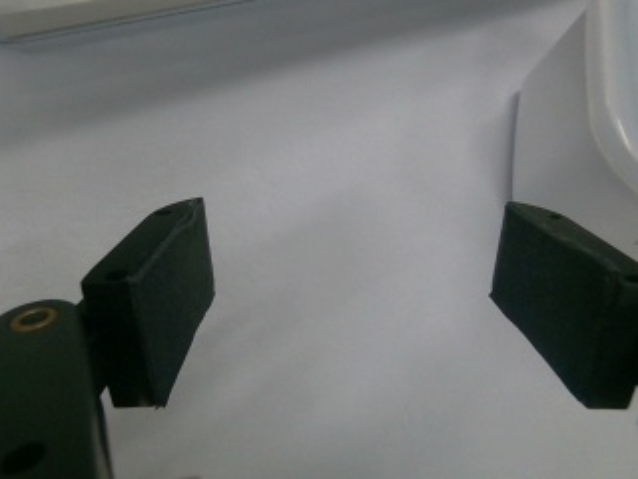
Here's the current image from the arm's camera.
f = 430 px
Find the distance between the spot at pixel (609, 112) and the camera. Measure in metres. approximately 0.147 m
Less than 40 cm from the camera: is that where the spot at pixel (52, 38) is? yes
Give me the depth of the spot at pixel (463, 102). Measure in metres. approximately 0.222 m
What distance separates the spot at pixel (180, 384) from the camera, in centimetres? approximately 13.2 cm
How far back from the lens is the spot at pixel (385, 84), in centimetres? approximately 21.1 cm
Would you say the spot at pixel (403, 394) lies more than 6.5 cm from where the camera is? yes
